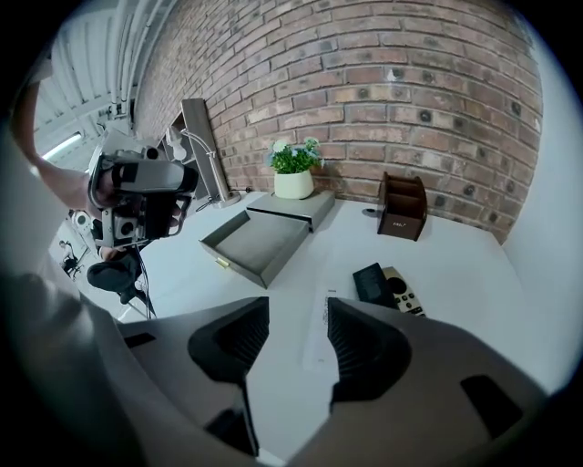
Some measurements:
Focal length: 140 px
Estimate the distance from the camera to the slim white remote at (x=320, y=326). Answer: Roughly 17.5 cm from the viewpoint.
If I drew a straight line from the black remote at (x=371, y=281) to the point at (x=341, y=157), how long would it be? Answer: Just about 39.2 cm.
Quick one: how much further out is the point at (x=236, y=289) than the black remote at (x=371, y=281)? Answer: That's about 5.0 cm.
Is the point at (x=346, y=287) out past 32 cm from the camera? Answer: Nope
Which one is more distant from the lens: the point at (x=404, y=172) or the point at (x=397, y=225)? Answer: The point at (x=404, y=172) is deeper.
please estimate depth for the point at (x=298, y=172) Answer: The point at (x=298, y=172) sits about 38.3 cm away.
At what distance from the camera does the point at (x=341, y=157) appear? Answer: 41.2 cm.
